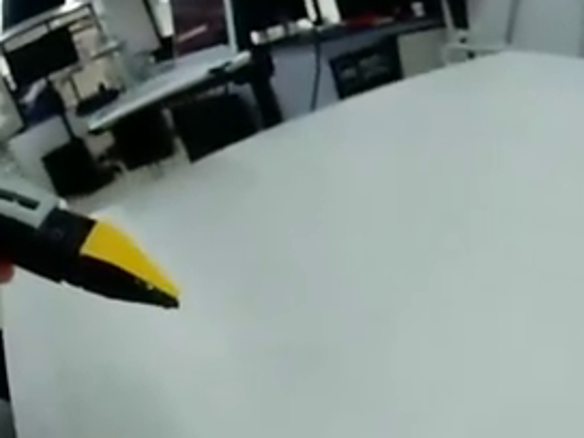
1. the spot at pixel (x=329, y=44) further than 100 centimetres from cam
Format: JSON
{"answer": true}
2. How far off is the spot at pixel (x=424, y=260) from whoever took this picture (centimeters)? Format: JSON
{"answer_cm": 29.1}
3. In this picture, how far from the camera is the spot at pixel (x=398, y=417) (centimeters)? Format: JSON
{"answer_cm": 18.6}
